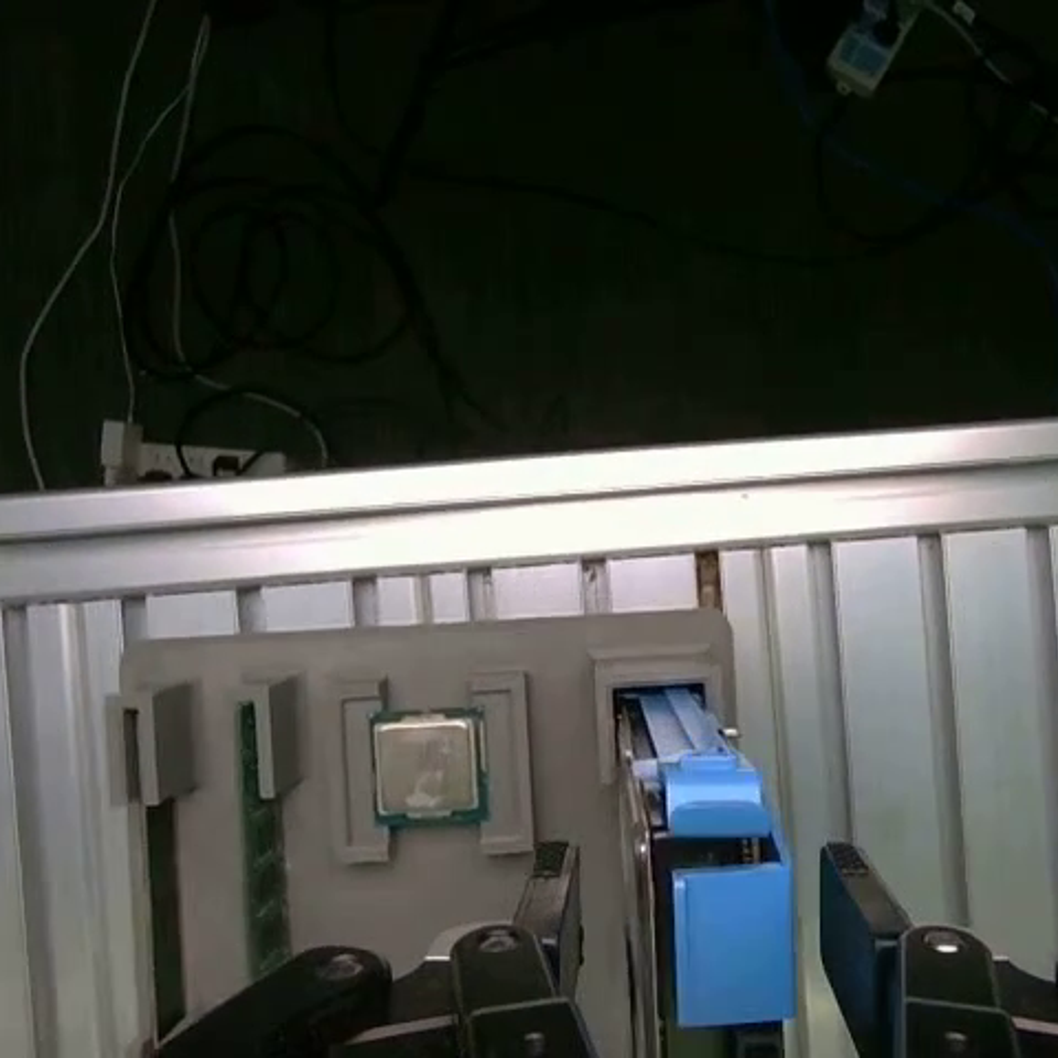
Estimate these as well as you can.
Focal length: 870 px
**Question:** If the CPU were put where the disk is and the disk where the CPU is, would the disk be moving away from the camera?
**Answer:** yes

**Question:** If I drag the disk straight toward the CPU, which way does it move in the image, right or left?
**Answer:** left

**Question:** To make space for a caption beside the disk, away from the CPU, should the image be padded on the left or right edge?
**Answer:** right

